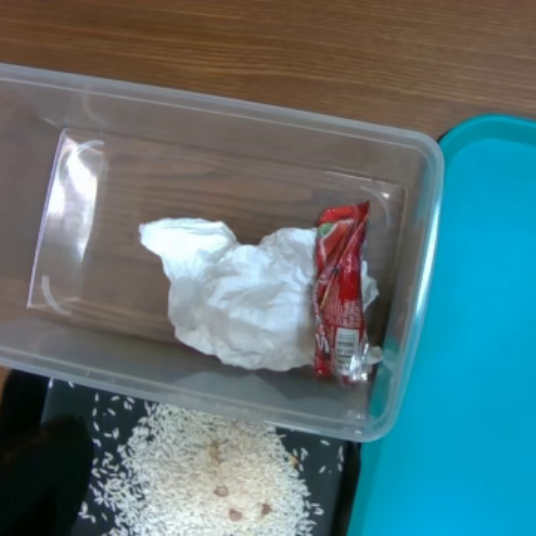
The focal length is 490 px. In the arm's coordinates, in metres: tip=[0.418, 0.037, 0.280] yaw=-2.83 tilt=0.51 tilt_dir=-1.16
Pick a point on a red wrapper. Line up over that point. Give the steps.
Red wrapper: pixel (341, 344)
Where the gripper would land: (342, 332)
Gap right in the picture ≈ -0.001 m
Gap up in the picture ≈ -0.008 m
Picture right, in the arm's axes = (cos(yaw), sin(yaw)) = (cos(-2.83), sin(-2.83)) = (-0.952, -0.307)
Picture up, in the arm's axes = (-sin(yaw), cos(yaw)) = (0.307, -0.952)
Move = gap right × picture right + gap up × picture up = -0.001 × (-0.952, -0.307) + (-0.008) × (0.307, -0.952) = (-0.002, 0.008) m
Goal = tip + move = (0.418, 0.037) + (-0.002, 0.008) = (0.416, 0.045) m
Length of the move = √((-0.002)² + 0.008²) = 0.008 m
Lined up before the move (within 0.02 m)? 0.008 < 0.02, so yes
